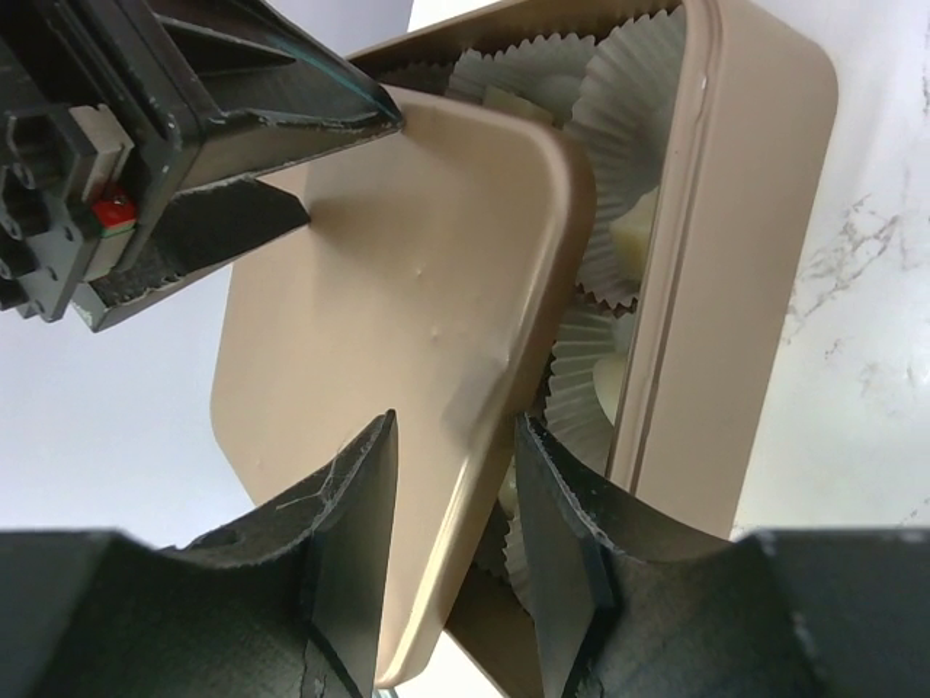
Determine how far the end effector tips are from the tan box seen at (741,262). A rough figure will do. 3 inches
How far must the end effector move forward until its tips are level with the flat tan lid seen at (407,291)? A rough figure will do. 2 inches
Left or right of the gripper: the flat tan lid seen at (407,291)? left
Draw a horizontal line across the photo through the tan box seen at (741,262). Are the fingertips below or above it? below
